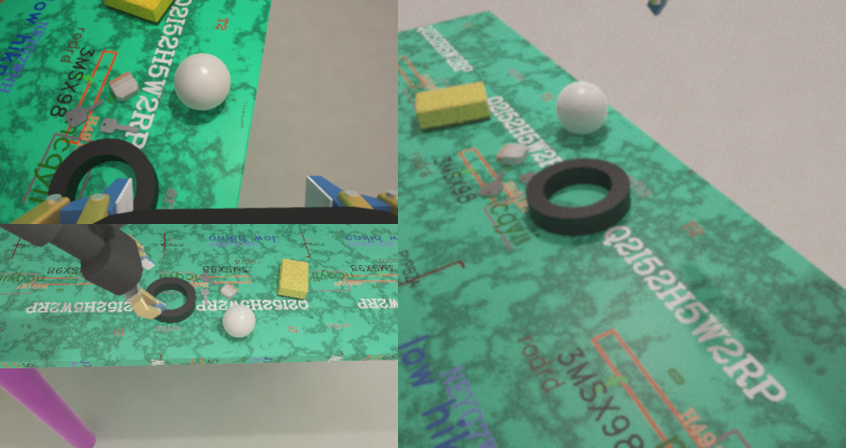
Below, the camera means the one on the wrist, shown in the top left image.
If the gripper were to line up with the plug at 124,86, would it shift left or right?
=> left
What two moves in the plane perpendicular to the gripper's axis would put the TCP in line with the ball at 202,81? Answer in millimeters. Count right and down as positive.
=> (-3, -38)
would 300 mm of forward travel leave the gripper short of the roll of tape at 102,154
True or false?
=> false
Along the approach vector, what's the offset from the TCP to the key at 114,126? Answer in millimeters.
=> 237
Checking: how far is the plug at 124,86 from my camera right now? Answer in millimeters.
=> 377
